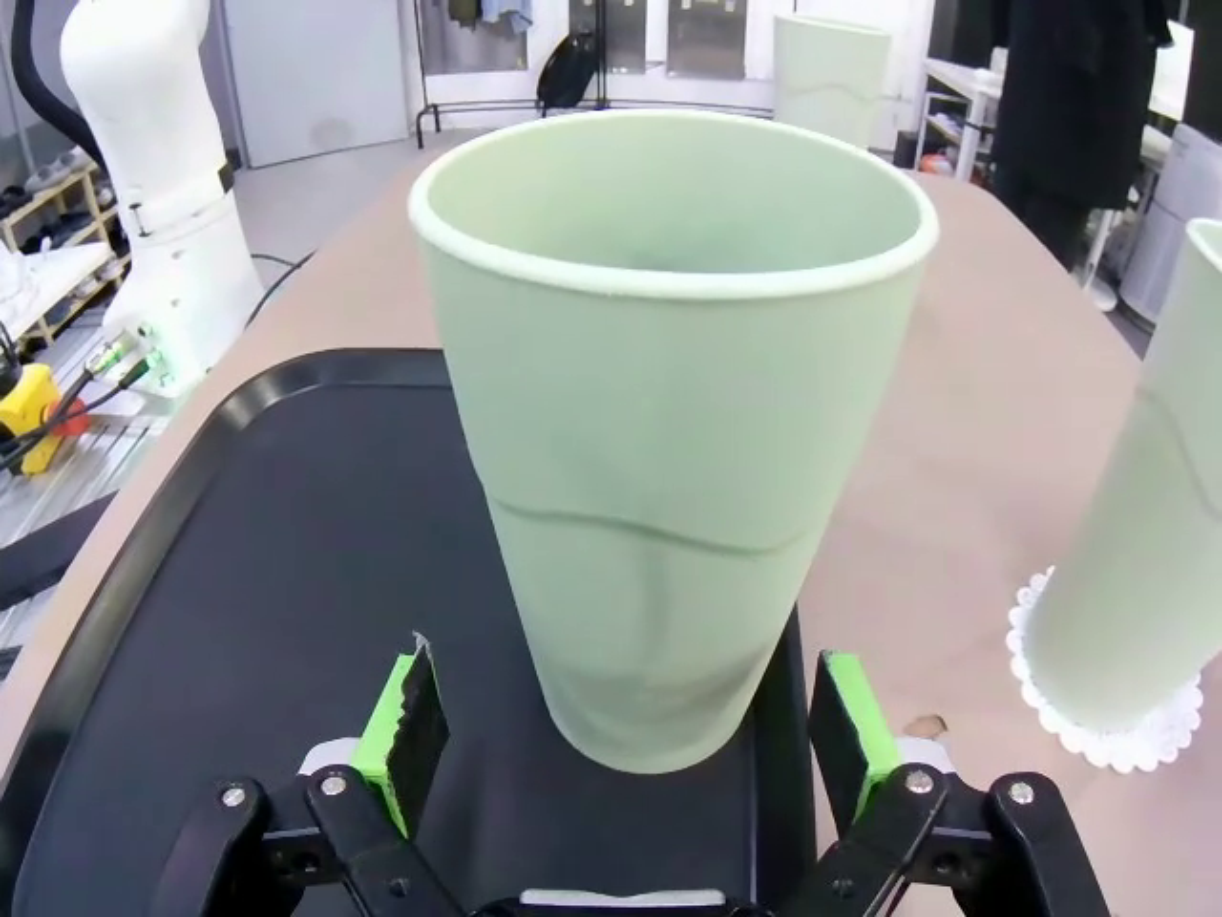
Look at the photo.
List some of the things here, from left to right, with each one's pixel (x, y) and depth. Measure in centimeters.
- wooden shoe rack: [77, 190]; 209.5 cm
- black tray: [331, 512]; 26.4 cm
- black backpack: [566, 77]; 316.8 cm
- light green cup: [671, 341]; 8.0 cm
- light green cup: [829, 77]; 39.7 cm
- light green cup: [1131, 616]; 16.3 cm
- white paper doily: [1165, 730]; 18.8 cm

